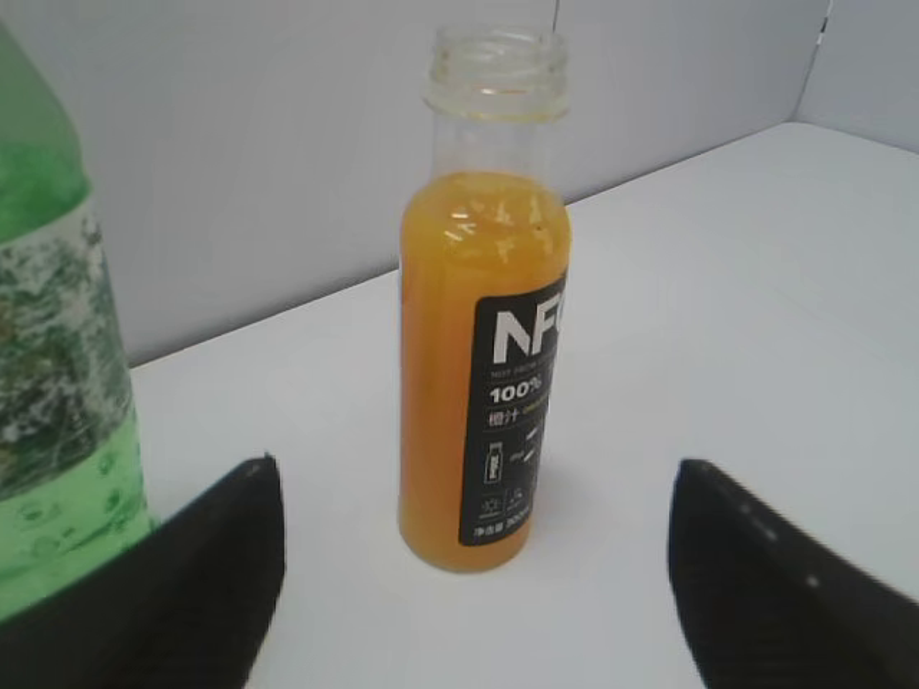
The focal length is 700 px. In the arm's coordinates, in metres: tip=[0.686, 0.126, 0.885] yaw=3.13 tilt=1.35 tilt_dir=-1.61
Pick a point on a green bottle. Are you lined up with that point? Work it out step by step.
Green bottle: at (58, 388)
Going straight down, the gripper lands: below the image
Offset right in the image ≈ -0.087 m
Offset up in the image ≈ 0.035 m
Image right, in the arm's axes = (cos(yaw), sin(yaw)) = (cos(3.13), sin(3.13)) = (-1.000, 0.012)
Image up, in the arm's axes = (-sin(yaw), cos(yaw)) = (-0.012, -1.000)
Move = offset right * image right + offset up * image up = -0.087 * (-1.000, 0.012) + 0.035 * (-0.012, -1.000) = (0.087, -0.036) m
New position = tip + move = (0.686, 0.126) + (0.087, -0.036) = (0.773, 0.090) m
Distance to move = sqrt(0.087^2 + (-0.036)^2) = 0.094 m
Lined up (within 0.02 m)? 0.094 >= 0.02, so no
